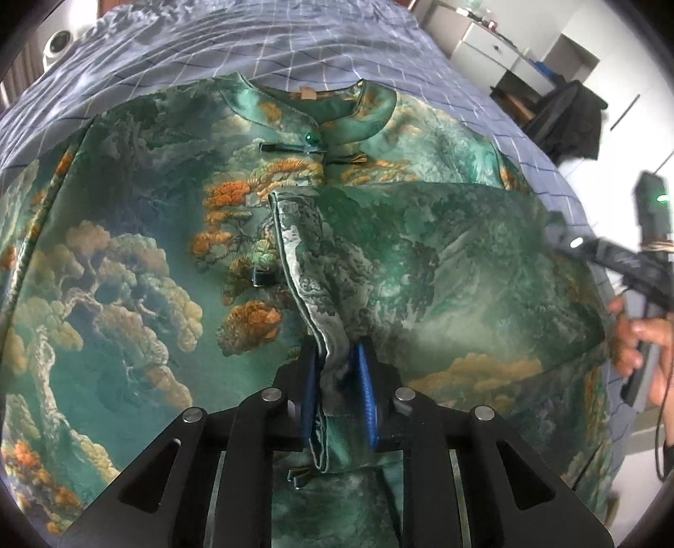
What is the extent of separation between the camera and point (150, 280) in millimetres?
106

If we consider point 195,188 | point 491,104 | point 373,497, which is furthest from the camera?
point 491,104

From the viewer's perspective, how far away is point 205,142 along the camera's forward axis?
5.92 inches

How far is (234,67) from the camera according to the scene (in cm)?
23.8

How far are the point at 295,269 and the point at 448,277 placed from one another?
0.263ft

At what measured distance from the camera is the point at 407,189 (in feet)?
0.490

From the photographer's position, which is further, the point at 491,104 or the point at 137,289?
the point at 491,104

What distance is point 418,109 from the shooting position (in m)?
0.219

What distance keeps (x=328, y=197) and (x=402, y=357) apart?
8.8 centimetres

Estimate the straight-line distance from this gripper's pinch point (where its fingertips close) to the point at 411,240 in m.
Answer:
0.069

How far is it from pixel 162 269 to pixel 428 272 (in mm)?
137

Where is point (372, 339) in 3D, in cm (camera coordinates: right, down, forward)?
(1.6, 2.7, 11.4)

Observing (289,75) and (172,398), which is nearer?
(172,398)

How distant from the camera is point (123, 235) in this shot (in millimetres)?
109

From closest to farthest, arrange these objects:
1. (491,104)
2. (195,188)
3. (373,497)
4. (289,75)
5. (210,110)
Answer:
(373,497) → (195,188) → (210,110) → (289,75) → (491,104)

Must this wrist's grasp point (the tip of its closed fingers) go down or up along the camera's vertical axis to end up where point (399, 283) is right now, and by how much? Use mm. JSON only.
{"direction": "up", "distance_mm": 33}

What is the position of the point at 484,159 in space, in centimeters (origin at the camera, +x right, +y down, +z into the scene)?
(15.0, -12.2, 21.3)

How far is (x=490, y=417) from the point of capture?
61 mm

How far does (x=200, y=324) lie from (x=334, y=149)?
0.496ft

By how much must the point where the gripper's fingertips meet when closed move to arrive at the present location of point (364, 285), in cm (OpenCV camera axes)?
(1.3, -3.2, -0.9)

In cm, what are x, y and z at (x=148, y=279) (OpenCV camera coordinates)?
(-9.4, 0.0, 10.6)

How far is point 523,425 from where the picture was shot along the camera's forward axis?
110 mm

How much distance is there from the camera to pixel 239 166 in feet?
0.490

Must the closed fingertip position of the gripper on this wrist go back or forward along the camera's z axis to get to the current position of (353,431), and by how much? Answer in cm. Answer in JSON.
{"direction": "back", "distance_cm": 3.7}

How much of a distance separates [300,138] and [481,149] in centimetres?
18.8

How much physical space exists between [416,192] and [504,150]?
287 mm

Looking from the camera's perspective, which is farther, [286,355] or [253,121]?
[253,121]
